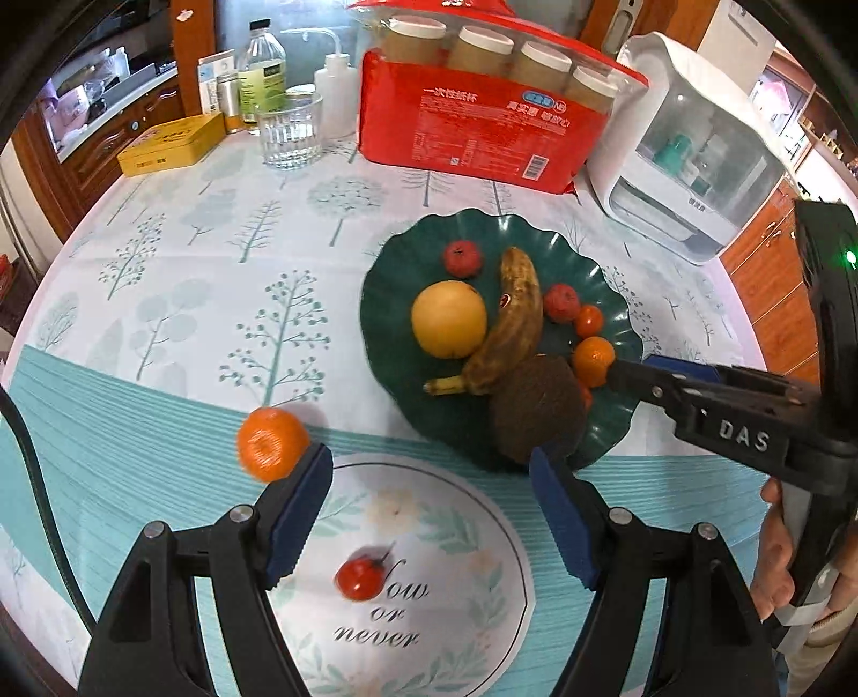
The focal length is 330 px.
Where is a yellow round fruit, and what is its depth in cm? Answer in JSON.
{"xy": [448, 319], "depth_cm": 20.5}
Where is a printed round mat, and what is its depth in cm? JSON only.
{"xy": [456, 535], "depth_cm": 19.2}
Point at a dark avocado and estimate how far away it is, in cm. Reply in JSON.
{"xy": [539, 409], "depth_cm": 17.1}
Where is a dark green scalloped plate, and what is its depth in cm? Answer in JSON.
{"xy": [392, 332], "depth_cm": 22.9}
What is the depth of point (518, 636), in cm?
16.2
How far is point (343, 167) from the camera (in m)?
0.34
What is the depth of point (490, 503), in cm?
20.4
